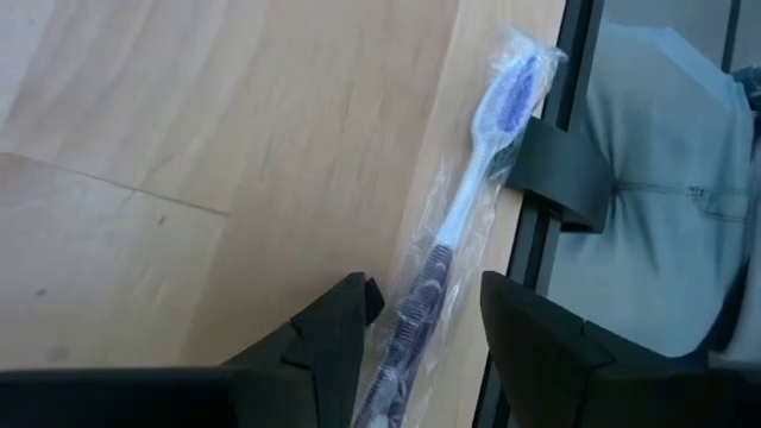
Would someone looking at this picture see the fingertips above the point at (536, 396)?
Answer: yes
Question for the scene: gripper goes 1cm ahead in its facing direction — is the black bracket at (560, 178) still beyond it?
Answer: yes
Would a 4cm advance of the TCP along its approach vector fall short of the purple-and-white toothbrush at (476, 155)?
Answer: no
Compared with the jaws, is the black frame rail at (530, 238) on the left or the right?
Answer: right
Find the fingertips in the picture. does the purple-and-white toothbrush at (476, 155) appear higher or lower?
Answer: higher
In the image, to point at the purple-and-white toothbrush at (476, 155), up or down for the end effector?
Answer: up
